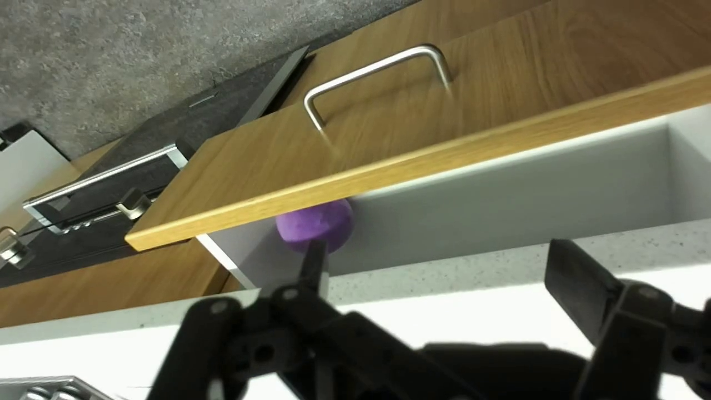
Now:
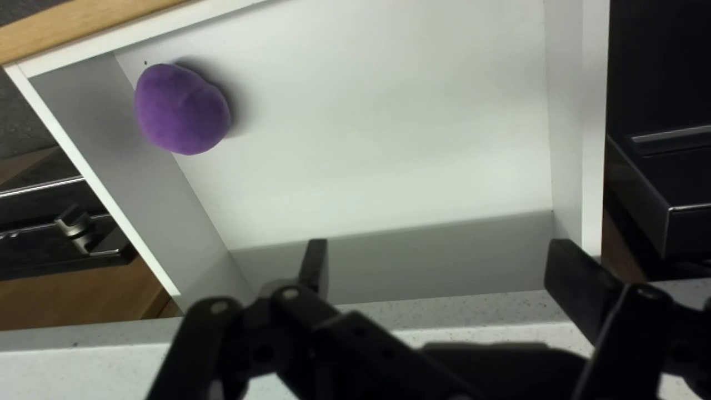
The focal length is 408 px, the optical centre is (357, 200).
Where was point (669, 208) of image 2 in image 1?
out of view
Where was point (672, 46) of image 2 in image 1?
out of view
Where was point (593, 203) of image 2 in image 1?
out of view
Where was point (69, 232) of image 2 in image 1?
[131, 216]
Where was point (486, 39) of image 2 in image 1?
out of view
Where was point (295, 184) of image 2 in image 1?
hidden
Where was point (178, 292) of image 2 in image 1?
[234, 266]
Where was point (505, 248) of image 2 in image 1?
[602, 183]
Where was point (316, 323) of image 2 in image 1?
on the gripper
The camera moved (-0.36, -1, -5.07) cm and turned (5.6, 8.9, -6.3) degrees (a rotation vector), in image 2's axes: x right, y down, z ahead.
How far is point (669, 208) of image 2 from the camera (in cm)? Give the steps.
Match in image 1: out of view, so can't triangulate
Depth ≈ 27.8 cm
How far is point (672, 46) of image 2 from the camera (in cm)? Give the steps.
Match in image 1: out of view, so can't triangulate
Depth ≈ 38.8 cm
